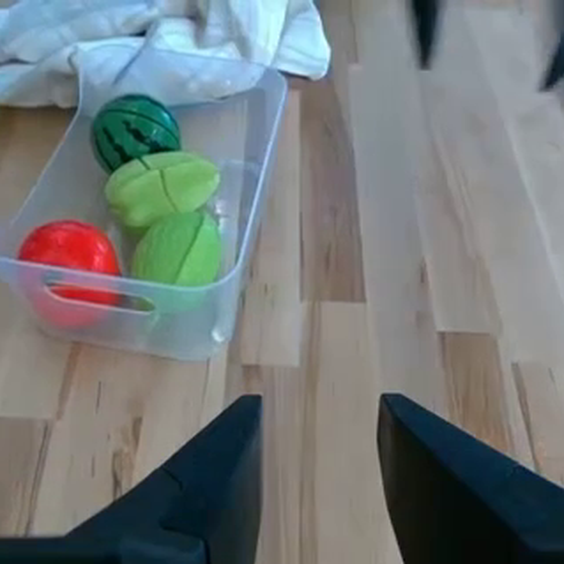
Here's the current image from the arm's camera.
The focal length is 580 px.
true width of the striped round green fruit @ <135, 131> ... 56 millimetres
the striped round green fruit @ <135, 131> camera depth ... 380 millimetres
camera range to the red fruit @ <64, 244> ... 307 millimetres
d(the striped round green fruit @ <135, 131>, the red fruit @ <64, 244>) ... 114 millimetres
